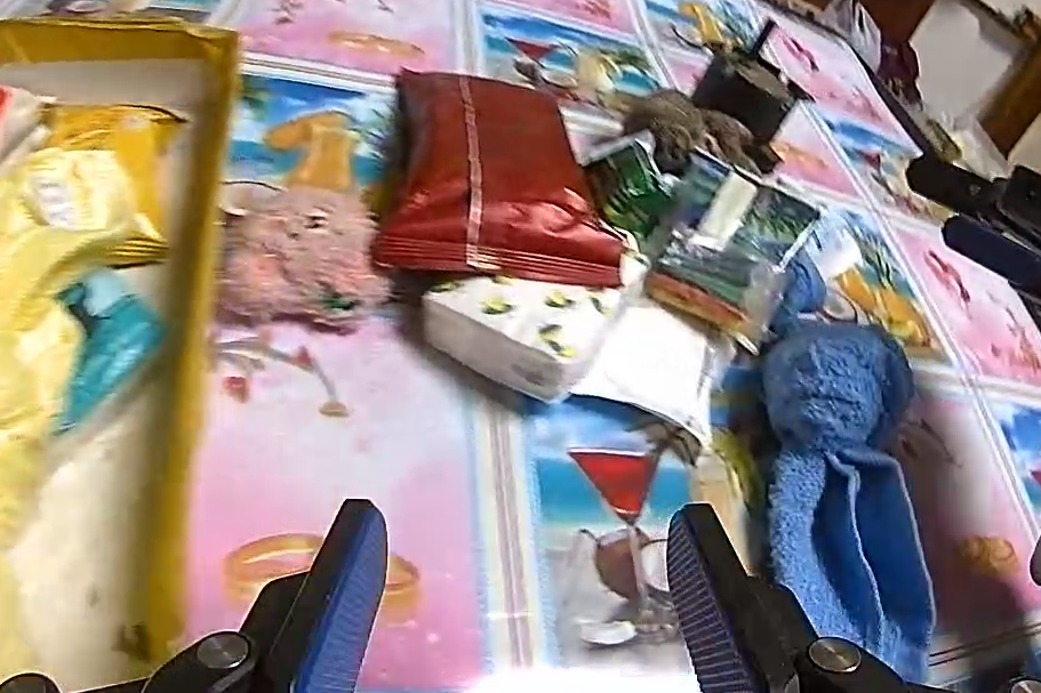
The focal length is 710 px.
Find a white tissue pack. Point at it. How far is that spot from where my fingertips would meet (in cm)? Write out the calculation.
Where the fingertips would meet: at (522, 536), depth ≈ 13.1 cm
White tissue pack: at (520, 331), depth ≈ 22.0 cm
Ahead = object depth - fingertip depth = 22.0 - 13.1 = 8.9 cm
Right of the fingertips ≈ -0.1 cm
Down from the fingertips ≈ -4.1 cm
Distance = √(ahead² + right² + down²) = √(8.9² + (-0.1)² + (-4.1)²) = 9.8 cm
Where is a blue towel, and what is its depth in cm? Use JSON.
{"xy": [841, 451], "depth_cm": 23.3}
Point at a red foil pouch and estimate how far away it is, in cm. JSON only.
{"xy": [498, 188], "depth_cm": 23.9}
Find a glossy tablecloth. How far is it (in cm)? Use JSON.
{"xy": [417, 473], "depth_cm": 20.8}
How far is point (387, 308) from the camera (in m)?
0.244
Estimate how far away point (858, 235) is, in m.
0.403
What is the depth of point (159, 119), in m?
0.236
